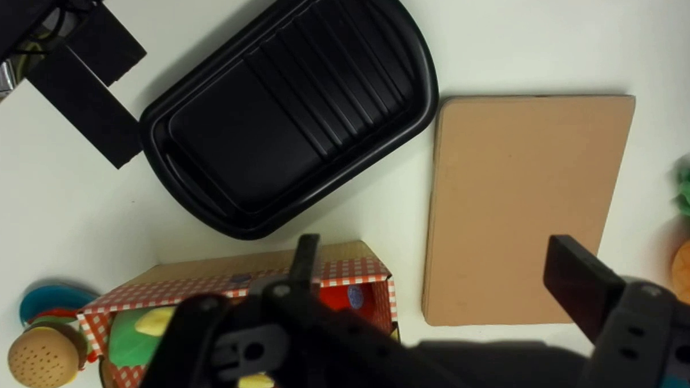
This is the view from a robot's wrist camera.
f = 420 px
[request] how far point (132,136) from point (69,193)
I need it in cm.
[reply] 9.1cm
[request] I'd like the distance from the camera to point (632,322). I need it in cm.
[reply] 9.4cm
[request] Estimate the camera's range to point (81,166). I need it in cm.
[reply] 40.3cm
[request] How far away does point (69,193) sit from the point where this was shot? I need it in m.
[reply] 0.414m
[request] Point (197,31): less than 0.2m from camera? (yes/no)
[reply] No
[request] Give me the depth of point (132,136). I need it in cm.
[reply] 39.2cm
